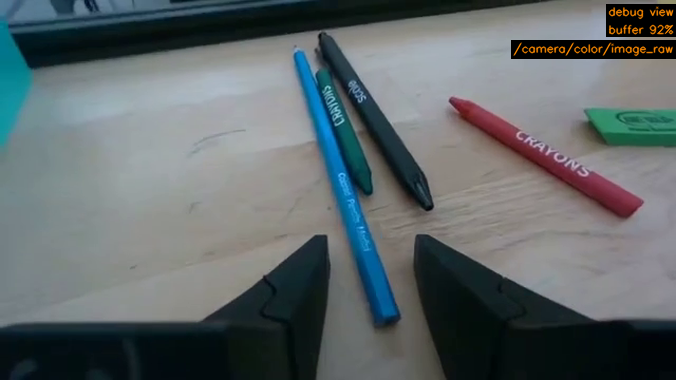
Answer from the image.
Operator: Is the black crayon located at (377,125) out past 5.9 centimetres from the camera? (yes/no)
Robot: Yes.
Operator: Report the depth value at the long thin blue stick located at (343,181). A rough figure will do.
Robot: About 12 centimetres.
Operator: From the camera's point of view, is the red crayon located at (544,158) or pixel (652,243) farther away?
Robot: The red crayon located at (544,158).
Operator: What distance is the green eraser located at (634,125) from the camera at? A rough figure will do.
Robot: About 14 centimetres.
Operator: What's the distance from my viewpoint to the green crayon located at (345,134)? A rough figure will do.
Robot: About 13 centimetres.
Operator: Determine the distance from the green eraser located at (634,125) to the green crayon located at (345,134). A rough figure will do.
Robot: About 12 centimetres.
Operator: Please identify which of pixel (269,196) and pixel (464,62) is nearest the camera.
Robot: Pixel (269,196).
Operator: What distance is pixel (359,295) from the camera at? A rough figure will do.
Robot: About 9 centimetres.
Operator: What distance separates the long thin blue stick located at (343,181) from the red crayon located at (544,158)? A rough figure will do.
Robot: About 7 centimetres.
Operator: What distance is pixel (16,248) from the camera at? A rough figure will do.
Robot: About 11 centimetres.
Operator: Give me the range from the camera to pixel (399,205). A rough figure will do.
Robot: About 11 centimetres.
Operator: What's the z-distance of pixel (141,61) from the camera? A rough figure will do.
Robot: About 19 centimetres.
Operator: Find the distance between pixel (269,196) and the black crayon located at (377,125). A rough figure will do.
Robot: About 5 centimetres.
